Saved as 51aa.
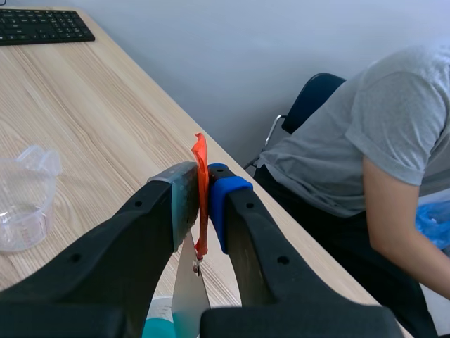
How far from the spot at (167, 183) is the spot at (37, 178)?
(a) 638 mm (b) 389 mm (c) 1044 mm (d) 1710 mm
(b) 389 mm

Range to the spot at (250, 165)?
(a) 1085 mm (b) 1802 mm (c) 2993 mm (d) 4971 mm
(a) 1085 mm

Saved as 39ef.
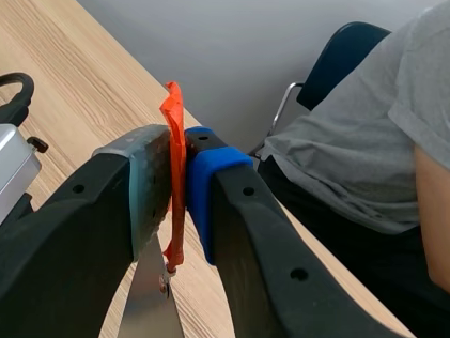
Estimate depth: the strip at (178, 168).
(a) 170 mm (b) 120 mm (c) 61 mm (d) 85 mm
(b) 120 mm

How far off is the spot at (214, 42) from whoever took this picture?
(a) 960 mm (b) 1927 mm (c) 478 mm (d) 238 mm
(a) 960 mm

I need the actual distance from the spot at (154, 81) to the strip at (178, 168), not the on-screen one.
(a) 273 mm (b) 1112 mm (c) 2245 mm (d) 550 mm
(d) 550 mm

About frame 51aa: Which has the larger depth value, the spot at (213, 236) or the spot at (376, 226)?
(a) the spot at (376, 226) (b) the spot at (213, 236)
(a) the spot at (376, 226)

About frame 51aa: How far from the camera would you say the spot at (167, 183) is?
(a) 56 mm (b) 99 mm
(b) 99 mm

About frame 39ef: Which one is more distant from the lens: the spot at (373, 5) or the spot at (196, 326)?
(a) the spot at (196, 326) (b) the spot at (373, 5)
(b) the spot at (373, 5)

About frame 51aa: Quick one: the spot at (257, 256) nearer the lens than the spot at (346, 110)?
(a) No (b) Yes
(b) Yes

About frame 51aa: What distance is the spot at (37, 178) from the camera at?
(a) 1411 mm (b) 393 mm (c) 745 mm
(b) 393 mm

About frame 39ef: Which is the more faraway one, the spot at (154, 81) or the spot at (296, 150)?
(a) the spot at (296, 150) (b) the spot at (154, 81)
(a) the spot at (296, 150)

